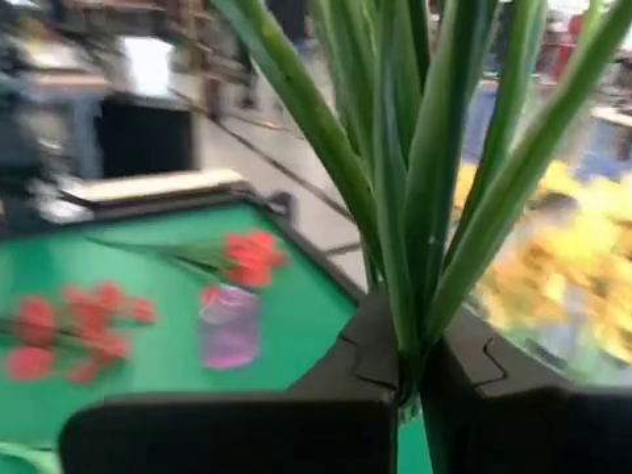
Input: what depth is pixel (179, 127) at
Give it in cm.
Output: 258.5 centimetres
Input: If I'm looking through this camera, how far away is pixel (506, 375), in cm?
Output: 6.1 centimetres
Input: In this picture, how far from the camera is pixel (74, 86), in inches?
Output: 67.5 inches
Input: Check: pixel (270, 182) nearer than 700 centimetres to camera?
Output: yep
